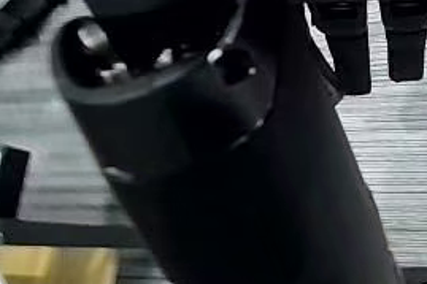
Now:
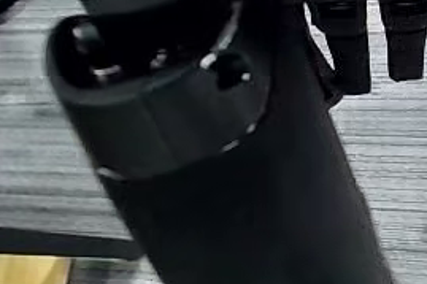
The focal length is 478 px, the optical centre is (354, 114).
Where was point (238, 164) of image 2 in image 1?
on the gripper
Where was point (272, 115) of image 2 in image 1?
on the gripper
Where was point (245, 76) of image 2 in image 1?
on the gripper
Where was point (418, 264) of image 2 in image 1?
out of view
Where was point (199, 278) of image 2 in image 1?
on the gripper
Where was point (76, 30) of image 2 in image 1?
on the gripper
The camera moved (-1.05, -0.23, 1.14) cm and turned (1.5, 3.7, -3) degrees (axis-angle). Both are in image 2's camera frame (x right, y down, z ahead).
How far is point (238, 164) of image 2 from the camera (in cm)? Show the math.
Match in image 1: it moves with the camera, so can't triangulate
Estimated depth ≈ 6.7 cm
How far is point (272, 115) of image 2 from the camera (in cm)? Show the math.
Match in image 1: it moves with the camera, so can't triangulate
Estimated depth ≈ 6.9 cm
